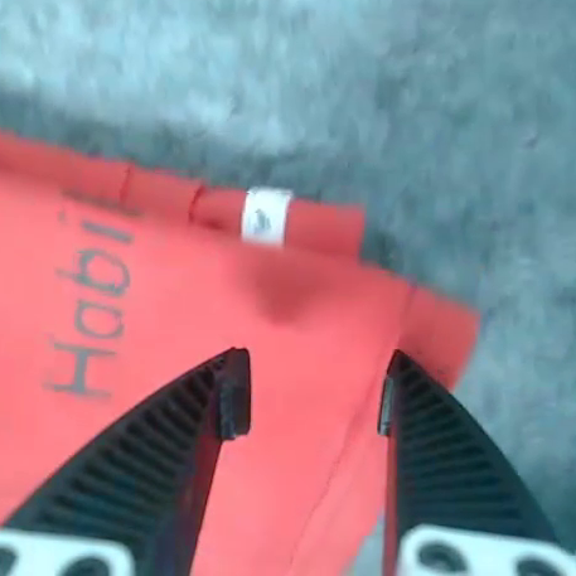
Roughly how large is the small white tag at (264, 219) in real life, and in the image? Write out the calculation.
True size: about 1.3 cm
Edge pixels: (261, 242), (269, 188)
Apparent size = sqrt((269 - 261)^2 + (242 - 188)^2) = 55 px
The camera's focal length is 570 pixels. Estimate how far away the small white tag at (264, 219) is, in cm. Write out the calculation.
Depth = focal length * true size / apparent size = 570 * 1.3 / 55 = 13.5 cm
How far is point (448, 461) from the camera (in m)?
0.095
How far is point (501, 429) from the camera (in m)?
0.174
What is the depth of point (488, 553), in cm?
7.3
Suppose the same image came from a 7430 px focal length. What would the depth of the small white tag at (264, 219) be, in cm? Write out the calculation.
Depth = focal length * true size / apparent size = 7430 * 1.3 / 55 = 175.6 cm
